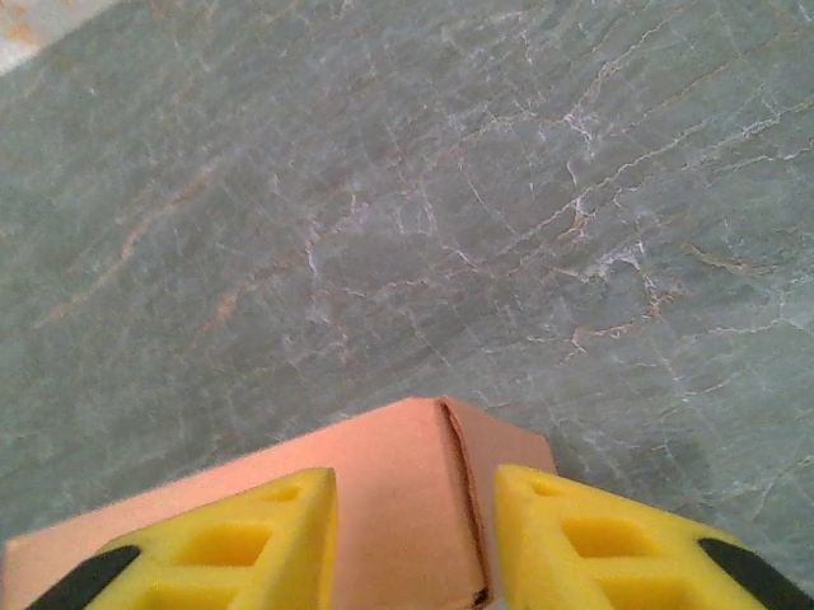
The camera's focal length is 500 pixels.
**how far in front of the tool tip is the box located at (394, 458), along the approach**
1.1 cm

